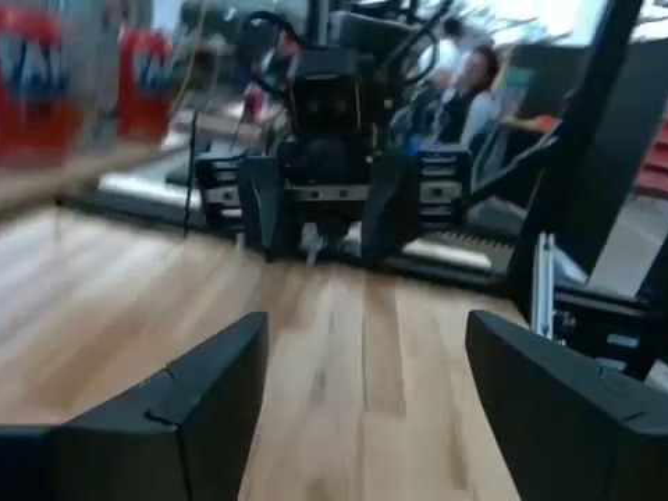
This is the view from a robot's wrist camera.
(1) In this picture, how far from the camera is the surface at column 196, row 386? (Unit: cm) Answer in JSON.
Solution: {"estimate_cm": 6.8}
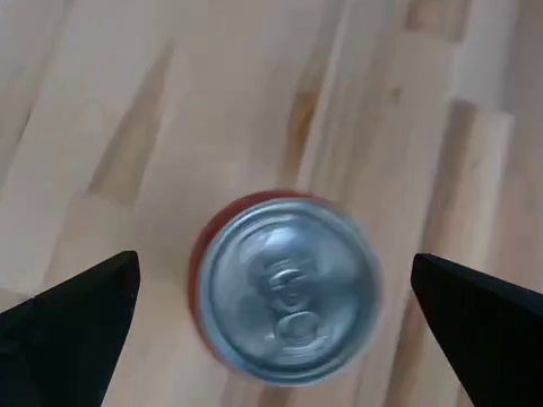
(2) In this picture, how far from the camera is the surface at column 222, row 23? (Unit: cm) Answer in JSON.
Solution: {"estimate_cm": 24.9}
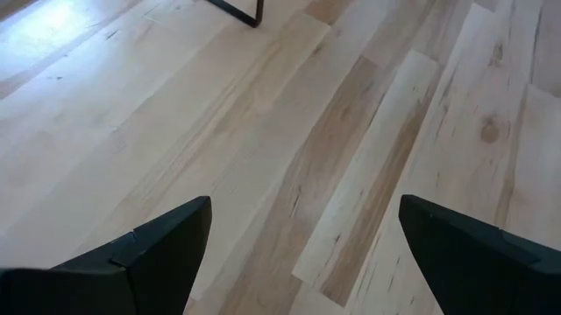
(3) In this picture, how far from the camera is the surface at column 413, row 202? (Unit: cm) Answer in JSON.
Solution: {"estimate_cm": 9.7}
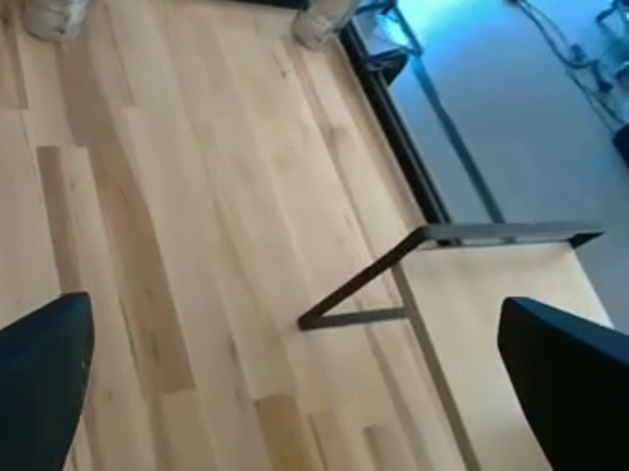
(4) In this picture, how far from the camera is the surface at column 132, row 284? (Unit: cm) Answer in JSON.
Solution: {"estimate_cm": 48.0}
